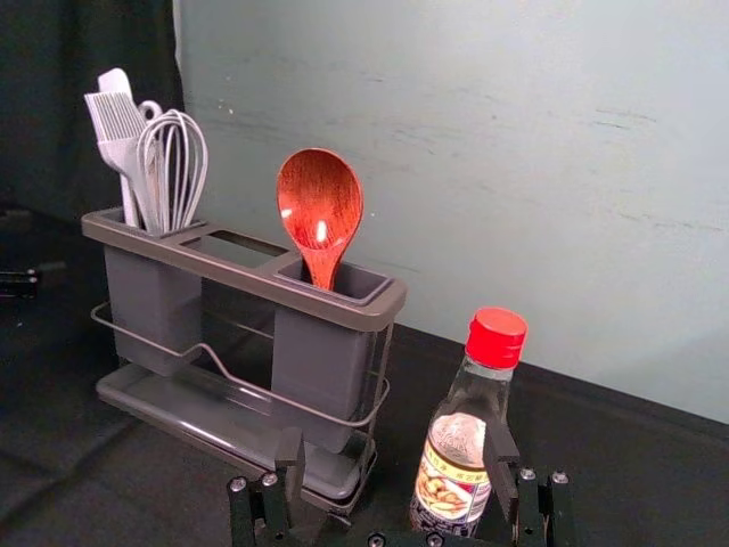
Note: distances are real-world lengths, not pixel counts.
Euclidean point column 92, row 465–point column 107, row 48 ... 30.3 in
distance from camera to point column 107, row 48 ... 31.4 in
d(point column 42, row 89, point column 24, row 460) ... 27.3 in
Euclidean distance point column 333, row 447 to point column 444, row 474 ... 3.2 in
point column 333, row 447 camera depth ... 11.9 in
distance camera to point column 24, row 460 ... 12.5 in
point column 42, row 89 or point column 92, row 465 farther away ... Point column 42, row 89
